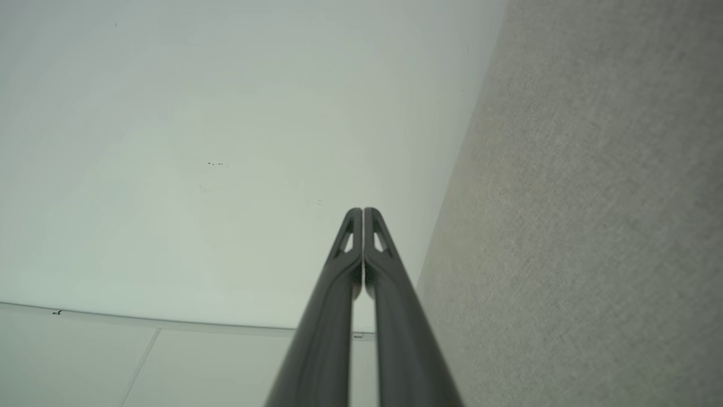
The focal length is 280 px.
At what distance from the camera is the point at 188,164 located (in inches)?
23.72

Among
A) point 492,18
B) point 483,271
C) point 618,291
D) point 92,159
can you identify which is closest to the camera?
point 618,291

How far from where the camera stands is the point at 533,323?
0.187 m

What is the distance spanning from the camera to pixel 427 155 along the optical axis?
0.615 meters

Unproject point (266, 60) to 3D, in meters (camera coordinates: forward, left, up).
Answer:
(0.513, 0.176, 0.262)

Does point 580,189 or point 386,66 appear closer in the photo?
point 580,189

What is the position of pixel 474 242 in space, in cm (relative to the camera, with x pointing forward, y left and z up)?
(29.0, -11.9, -4.3)

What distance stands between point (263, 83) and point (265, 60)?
1.65 inches

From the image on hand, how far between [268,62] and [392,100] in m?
0.247

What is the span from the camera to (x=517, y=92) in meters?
0.230

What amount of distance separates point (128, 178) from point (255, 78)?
385 mm

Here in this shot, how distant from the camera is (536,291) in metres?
0.187

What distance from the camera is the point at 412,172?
0.636 meters

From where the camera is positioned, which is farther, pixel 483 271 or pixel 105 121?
pixel 105 121

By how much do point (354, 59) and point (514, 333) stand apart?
0.494 meters

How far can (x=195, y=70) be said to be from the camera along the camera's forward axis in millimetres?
516

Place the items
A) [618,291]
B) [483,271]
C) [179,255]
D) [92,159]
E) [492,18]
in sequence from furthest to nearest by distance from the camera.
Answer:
[179,255], [92,159], [492,18], [483,271], [618,291]

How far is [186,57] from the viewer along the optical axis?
0.504 meters

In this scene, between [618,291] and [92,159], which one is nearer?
[618,291]

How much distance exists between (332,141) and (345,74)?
13.5 cm

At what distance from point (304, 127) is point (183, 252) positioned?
18.95 inches

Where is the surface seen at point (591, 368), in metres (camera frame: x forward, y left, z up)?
(0.142, -0.124, -0.090)

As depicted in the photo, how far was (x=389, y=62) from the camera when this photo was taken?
51.5cm
